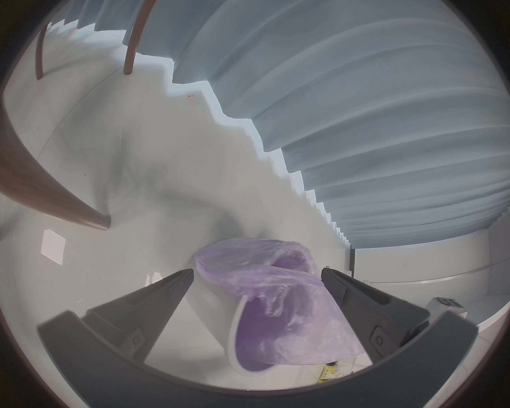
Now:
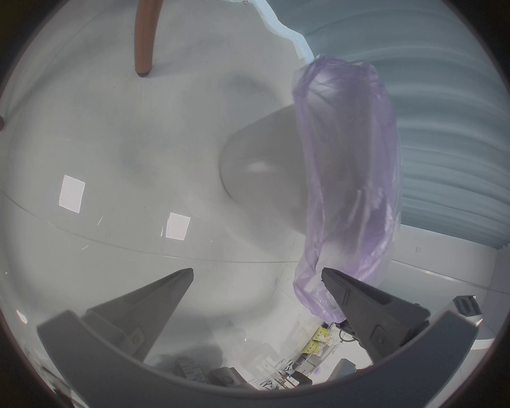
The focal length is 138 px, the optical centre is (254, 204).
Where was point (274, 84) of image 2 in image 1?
[221, 195]
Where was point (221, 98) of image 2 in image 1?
[172, 234]
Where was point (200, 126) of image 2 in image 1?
[160, 264]
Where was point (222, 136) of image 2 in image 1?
[179, 266]
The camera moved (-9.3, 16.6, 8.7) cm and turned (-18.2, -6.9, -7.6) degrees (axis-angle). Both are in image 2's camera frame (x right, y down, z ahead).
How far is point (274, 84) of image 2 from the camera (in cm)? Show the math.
In image 1: (221, 195)
Lens distortion: too large to triangulate
Depth by eye ≈ 30.5 cm
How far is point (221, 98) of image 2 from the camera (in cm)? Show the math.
In image 1: (172, 234)
Lens distortion: too large to triangulate
Depth by eye ≈ 23.9 cm
